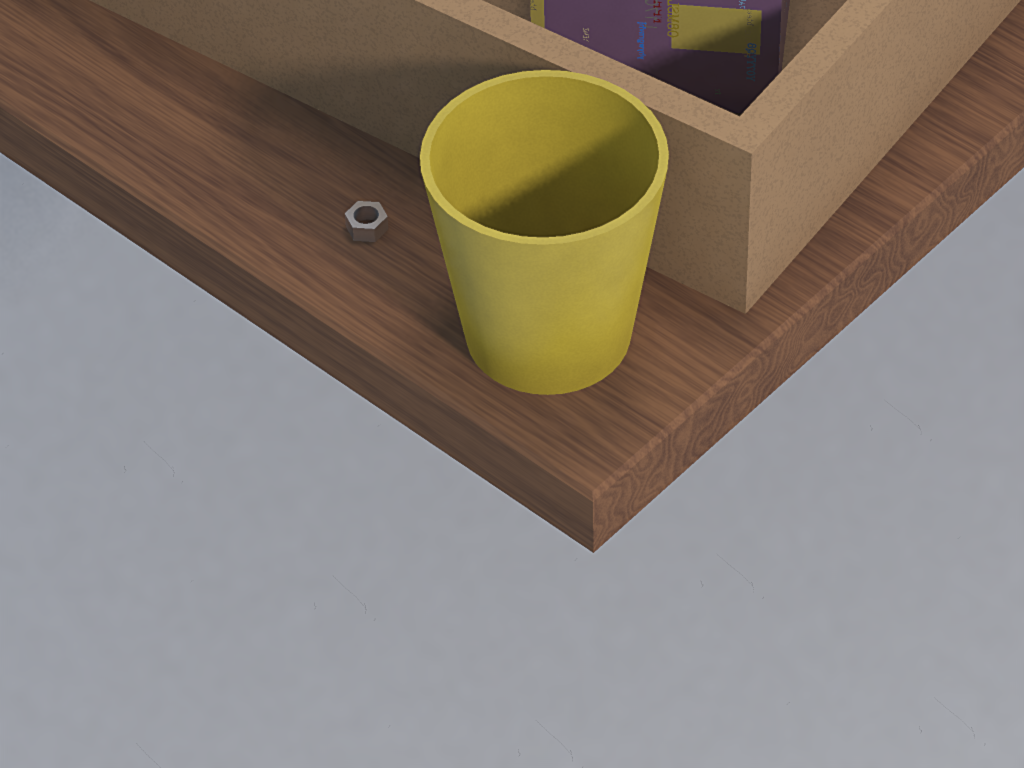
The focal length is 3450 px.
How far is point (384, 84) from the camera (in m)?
1.194
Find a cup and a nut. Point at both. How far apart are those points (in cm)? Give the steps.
Cup: at (543, 186), depth ~ 114.3 cm
Nut: at (366, 213), depth ~ 118.8 cm
Offset in the image plane ~ 6.1 cm
Depth offset = 118.8 - 114.3 = 4.5 cm
Distance = sqrt(offset in the image plane**2 + depth offset**2) = sqrt(6.1**2 + 4.5**2) = 7.6 cm
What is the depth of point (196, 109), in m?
1.229
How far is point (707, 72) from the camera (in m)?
1.203
